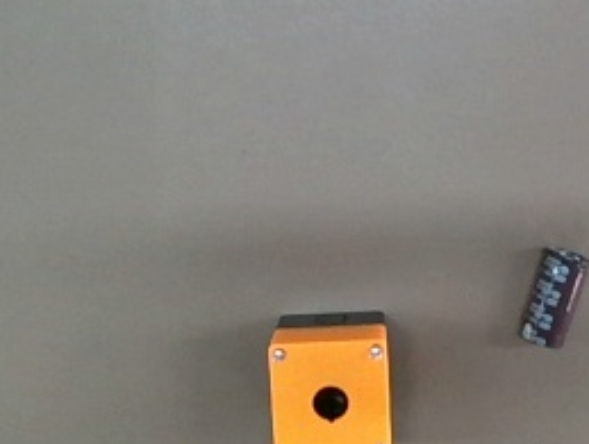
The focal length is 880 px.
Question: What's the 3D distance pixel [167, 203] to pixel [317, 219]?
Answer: 9.8 cm

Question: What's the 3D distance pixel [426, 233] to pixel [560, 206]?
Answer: 9.0 cm

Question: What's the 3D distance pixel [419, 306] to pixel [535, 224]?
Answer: 9.4 cm

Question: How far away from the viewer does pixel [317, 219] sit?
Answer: 57.9 cm

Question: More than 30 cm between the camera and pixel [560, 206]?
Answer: Yes

